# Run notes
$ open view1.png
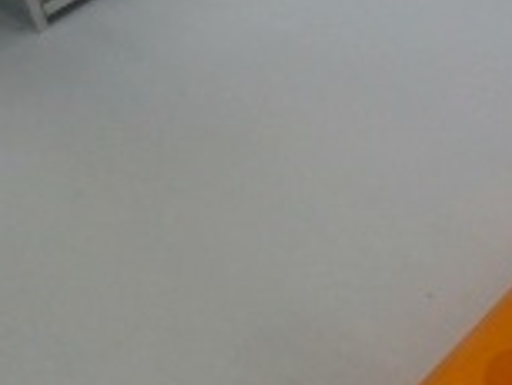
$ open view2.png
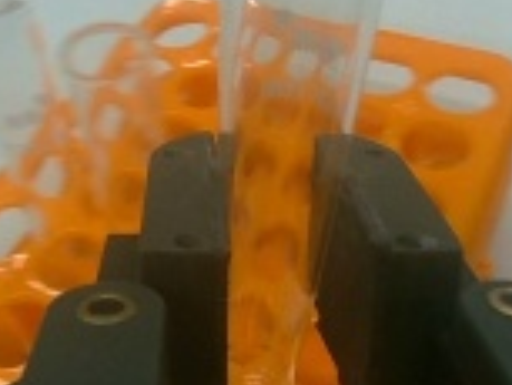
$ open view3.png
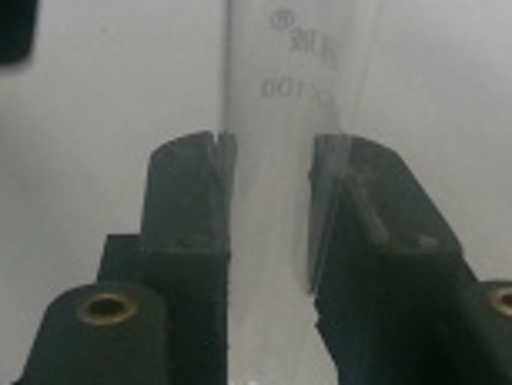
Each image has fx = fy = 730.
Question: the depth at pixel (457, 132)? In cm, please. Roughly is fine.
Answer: About 24 cm

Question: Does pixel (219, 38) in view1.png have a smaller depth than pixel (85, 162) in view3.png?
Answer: No

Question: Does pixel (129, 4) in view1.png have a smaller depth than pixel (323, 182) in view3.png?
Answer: No

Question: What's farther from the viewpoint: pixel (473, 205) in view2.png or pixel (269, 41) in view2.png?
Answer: Pixel (473, 205) in view2.png

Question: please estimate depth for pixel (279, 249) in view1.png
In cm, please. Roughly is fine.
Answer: About 26 cm

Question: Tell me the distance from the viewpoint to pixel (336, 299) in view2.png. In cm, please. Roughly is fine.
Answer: About 9 cm

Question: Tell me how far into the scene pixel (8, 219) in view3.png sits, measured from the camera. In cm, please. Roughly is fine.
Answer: About 23 cm

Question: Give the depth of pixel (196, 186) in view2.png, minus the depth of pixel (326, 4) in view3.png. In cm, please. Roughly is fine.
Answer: 2 cm

